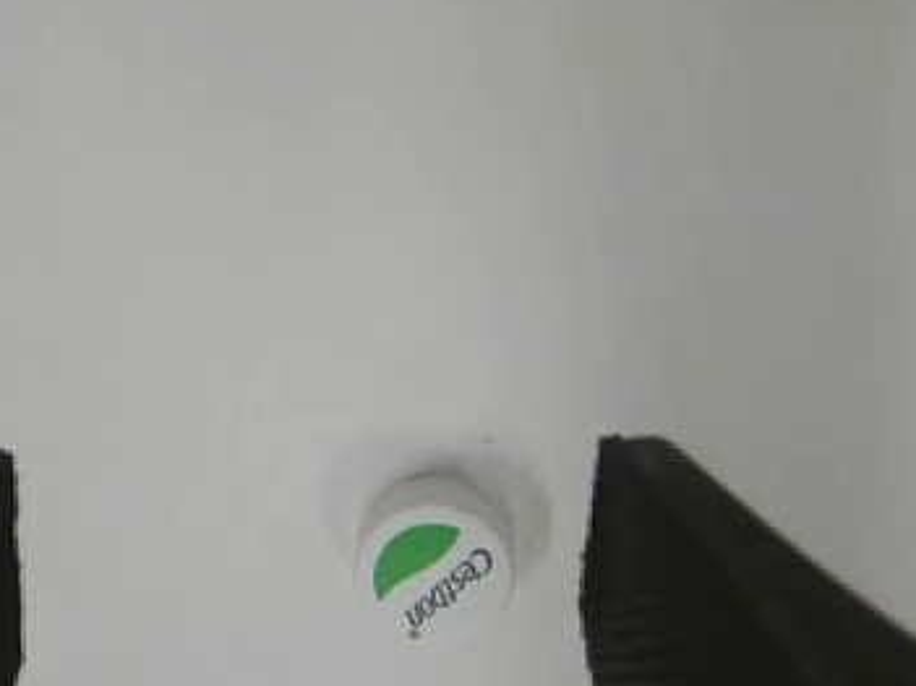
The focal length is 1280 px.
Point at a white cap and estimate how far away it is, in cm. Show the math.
Pixel: (434, 567)
Edges: (435, 476), (435, 642)
Span in the image = 642 − 476 = 166 px
True span ≈ 3.3 cm
Distance from the camera = focal length × true span / span in the image = 1280 × 3.3 / 166 = 25.4 cm
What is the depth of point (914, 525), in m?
0.26
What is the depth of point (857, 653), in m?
0.08
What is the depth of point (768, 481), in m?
0.26
